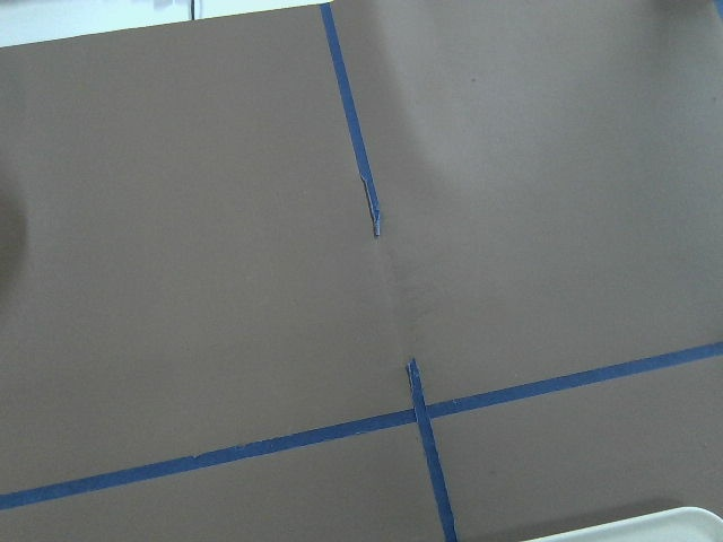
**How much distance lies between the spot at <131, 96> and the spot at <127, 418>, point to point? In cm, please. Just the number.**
28.3

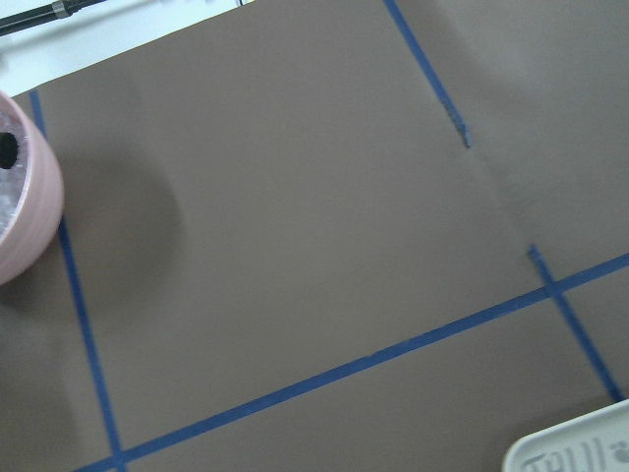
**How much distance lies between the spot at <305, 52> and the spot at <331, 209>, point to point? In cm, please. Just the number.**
17.8

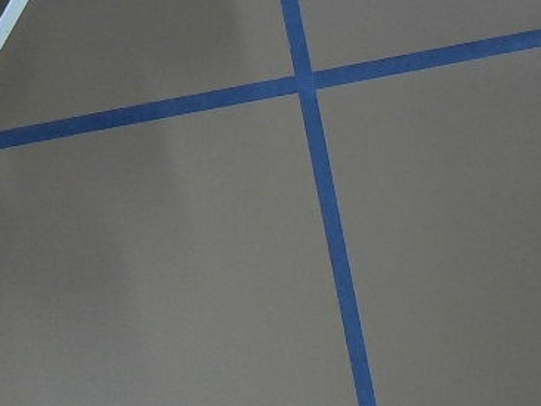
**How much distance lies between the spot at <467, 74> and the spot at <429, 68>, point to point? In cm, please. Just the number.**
2.2

